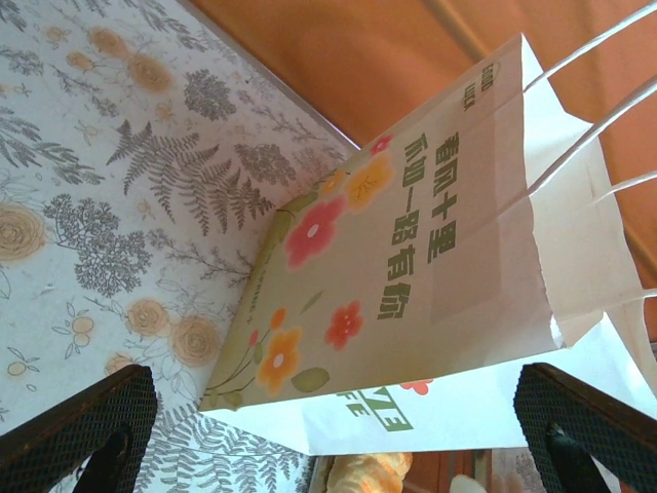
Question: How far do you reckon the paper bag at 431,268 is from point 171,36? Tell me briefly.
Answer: As the crow flies, the paper bag at 431,268 to point 171,36 is 37.9 cm.

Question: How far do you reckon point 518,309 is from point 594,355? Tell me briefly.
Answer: As the crow flies, point 518,309 to point 594,355 is 5.6 cm.

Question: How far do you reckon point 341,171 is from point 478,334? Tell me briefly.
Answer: As the crow flies, point 341,171 to point 478,334 is 20.7 cm.

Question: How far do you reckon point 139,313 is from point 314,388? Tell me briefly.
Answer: As the crow flies, point 139,313 to point 314,388 is 16.0 cm.

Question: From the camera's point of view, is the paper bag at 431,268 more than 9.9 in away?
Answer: no

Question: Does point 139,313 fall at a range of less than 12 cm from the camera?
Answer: no

